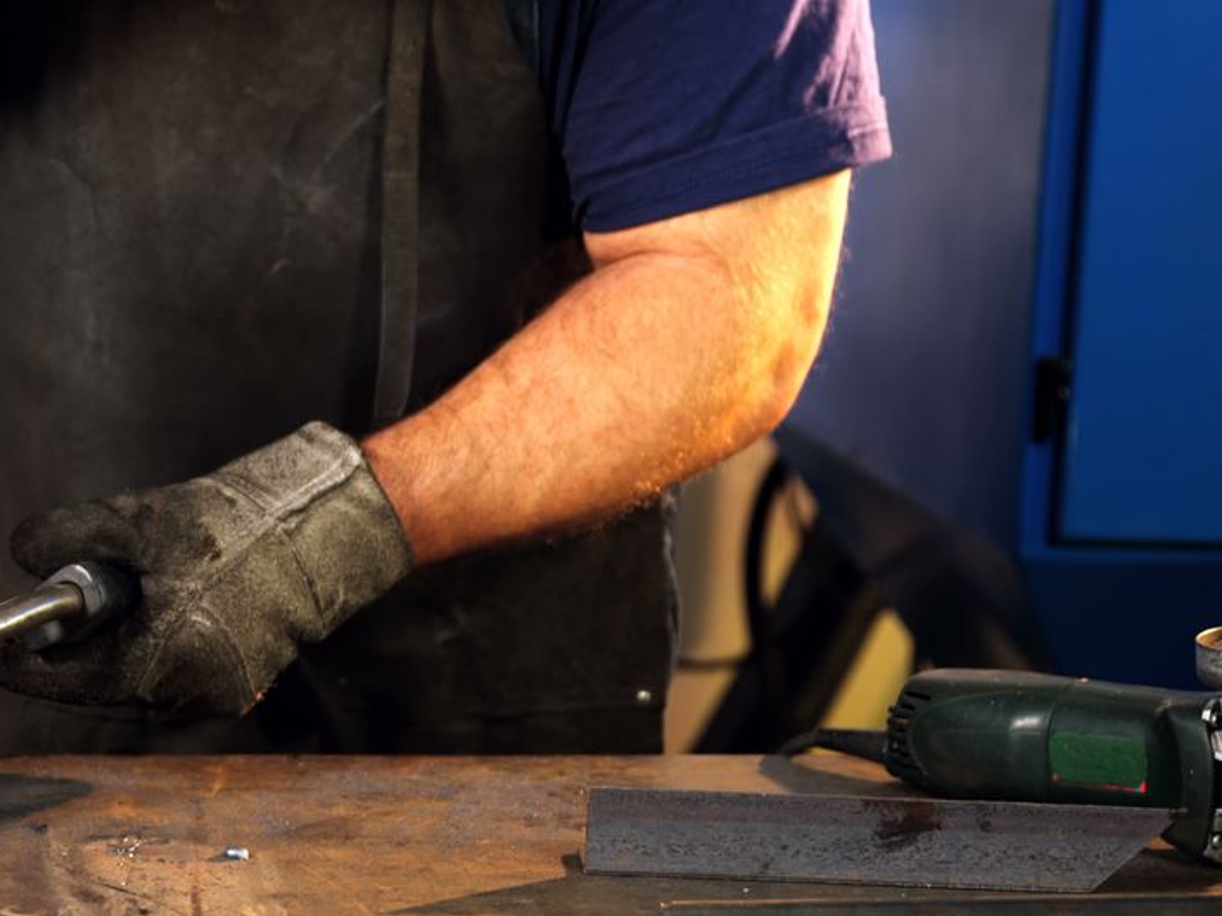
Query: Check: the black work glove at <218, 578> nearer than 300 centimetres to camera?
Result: yep
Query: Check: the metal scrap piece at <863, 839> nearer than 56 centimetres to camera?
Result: nope
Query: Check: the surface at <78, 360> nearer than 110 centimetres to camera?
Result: nope
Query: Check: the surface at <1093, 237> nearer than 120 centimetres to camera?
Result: nope
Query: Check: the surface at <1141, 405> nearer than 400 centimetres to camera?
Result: yep
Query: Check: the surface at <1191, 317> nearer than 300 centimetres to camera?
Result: yep
